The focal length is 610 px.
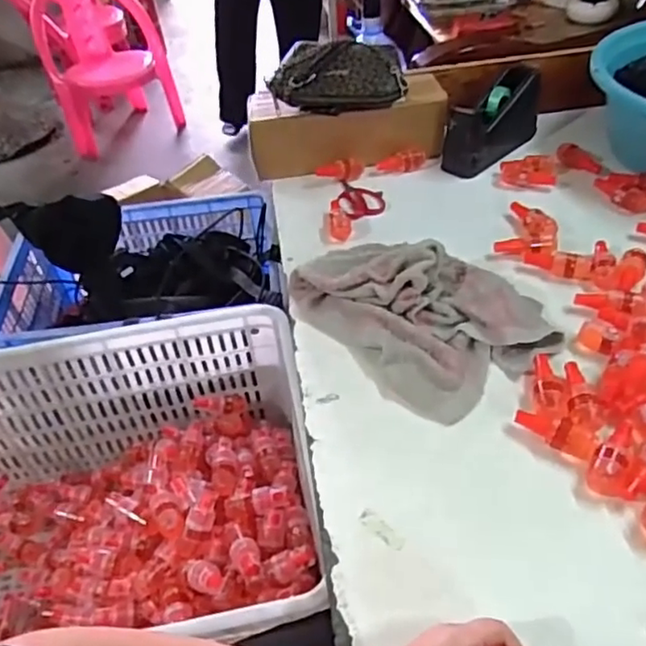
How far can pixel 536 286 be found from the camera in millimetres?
757

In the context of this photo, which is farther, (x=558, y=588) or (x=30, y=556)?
(x=30, y=556)

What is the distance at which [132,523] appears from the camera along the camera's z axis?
31.16 inches

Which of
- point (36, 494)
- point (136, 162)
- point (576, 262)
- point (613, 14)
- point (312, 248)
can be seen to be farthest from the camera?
point (136, 162)

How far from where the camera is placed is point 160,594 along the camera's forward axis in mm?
717

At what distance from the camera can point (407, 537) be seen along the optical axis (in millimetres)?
537

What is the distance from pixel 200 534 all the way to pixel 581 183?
27.92 inches

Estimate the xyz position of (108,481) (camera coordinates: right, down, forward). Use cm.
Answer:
(-35.2, 26.0, 100.6)

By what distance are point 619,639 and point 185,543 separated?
0.477 m

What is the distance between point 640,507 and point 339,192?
0.619 m

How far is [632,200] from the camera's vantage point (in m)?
0.841

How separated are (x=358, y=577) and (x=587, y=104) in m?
0.874

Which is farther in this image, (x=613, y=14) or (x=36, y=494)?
(x=613, y=14)

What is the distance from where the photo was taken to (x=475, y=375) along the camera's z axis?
25.71 inches

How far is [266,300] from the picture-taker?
1012 millimetres

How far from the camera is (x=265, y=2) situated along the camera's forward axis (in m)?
2.183

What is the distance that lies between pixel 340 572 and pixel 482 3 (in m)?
2.032

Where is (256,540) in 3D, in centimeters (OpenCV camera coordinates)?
(-7.9, 25.9, 73.2)

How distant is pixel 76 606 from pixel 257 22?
2039 millimetres

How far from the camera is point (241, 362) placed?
0.911m

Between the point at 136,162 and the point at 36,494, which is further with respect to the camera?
the point at 136,162

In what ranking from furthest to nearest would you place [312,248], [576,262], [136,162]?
[136,162], [312,248], [576,262]

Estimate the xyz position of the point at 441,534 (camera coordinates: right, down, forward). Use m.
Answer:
(0.104, 0.186, 0.539)
